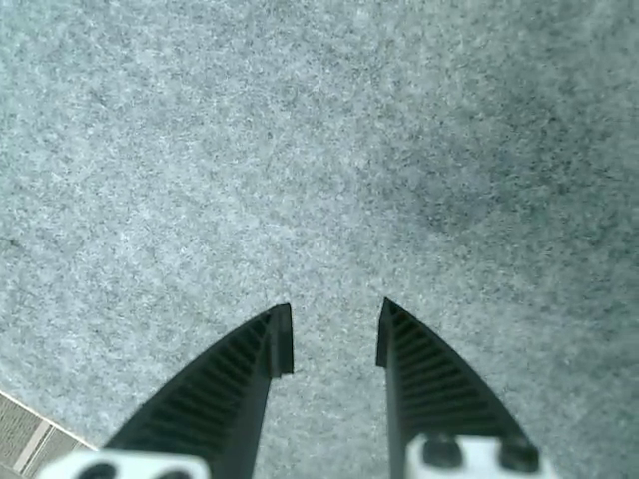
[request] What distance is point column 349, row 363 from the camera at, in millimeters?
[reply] 218
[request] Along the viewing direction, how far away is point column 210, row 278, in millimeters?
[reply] 211
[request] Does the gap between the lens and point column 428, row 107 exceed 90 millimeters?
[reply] Yep.
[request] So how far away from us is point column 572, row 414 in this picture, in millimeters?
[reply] 218
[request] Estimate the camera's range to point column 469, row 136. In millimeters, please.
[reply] 189
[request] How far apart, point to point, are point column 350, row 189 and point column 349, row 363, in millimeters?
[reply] 85
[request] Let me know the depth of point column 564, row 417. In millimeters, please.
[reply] 219
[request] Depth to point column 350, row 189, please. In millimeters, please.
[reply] 197
